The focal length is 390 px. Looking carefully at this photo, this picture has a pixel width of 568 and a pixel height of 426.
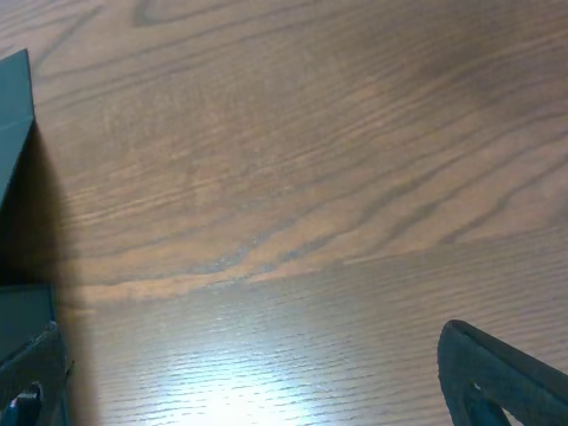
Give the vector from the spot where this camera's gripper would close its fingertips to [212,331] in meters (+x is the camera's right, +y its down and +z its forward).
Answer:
(-0.047, 0.059, 0.205)

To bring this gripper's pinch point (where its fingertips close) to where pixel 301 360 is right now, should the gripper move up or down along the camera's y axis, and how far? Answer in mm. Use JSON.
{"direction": "down", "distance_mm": 73}

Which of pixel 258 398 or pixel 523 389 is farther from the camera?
pixel 258 398

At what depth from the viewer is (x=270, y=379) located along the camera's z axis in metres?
0.287

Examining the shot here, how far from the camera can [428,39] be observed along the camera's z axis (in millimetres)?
288

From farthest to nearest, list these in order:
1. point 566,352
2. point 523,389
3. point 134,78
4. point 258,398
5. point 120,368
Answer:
point 134,78
point 120,368
point 258,398
point 566,352
point 523,389

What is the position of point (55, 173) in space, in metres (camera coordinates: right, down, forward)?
(-0.219, -0.038, 0.346)

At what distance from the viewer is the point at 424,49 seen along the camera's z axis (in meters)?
0.288

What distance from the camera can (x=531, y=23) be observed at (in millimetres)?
275

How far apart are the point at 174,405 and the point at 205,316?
76mm

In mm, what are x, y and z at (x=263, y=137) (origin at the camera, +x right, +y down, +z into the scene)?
(-17, -60, 306)

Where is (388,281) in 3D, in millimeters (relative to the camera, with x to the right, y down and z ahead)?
(72, 48, 277)

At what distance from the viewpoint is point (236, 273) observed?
0.300 metres

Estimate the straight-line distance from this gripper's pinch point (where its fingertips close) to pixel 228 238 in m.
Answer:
0.213

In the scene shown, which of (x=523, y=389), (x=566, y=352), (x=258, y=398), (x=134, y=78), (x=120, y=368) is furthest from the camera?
(x=134, y=78)

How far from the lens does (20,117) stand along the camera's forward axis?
0.360m

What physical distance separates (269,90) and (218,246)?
0.434ft

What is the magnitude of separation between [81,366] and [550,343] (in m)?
0.353

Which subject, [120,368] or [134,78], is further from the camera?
[134,78]

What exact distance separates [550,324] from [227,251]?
21.9 centimetres

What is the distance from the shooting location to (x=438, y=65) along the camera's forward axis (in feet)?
0.934

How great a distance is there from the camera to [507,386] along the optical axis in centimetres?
7.2

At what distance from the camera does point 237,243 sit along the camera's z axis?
0.302 m

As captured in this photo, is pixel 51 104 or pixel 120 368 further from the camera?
pixel 51 104

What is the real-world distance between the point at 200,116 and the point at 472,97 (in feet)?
0.673

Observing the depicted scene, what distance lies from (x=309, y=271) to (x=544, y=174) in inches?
6.56

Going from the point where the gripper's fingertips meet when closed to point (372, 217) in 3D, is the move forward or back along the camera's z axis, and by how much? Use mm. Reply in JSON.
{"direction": "forward", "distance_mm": 189}
